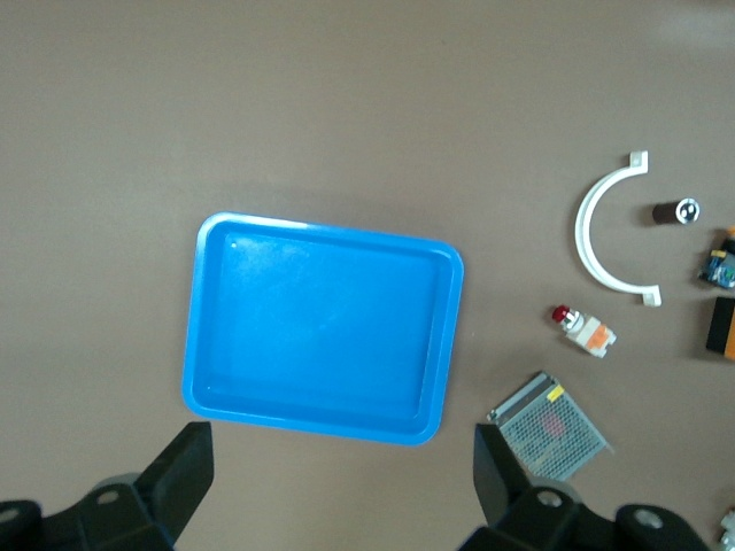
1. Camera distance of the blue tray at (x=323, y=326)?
587mm
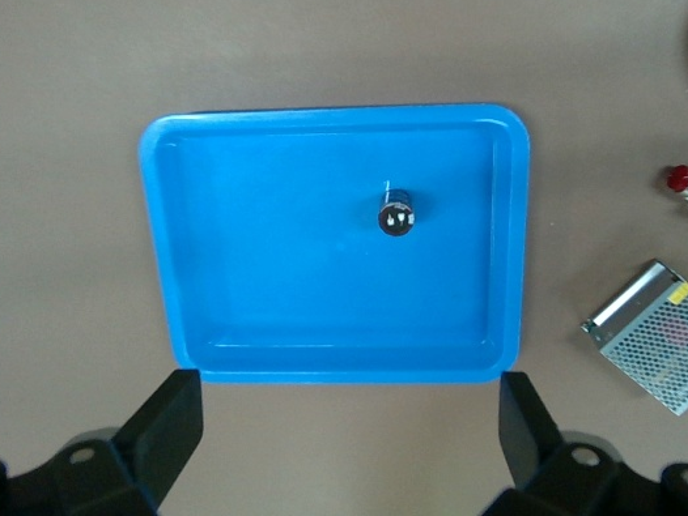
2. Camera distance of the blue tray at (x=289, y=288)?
497mm
